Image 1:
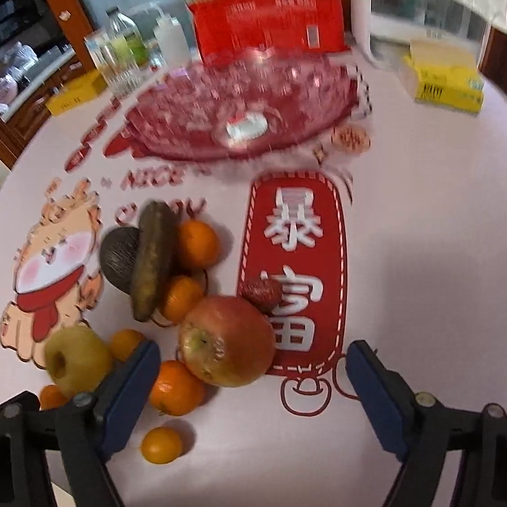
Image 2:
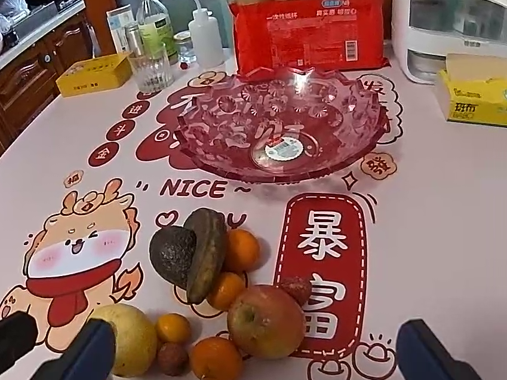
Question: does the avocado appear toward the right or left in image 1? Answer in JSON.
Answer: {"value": "left"}

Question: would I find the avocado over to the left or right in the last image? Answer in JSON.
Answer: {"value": "left"}

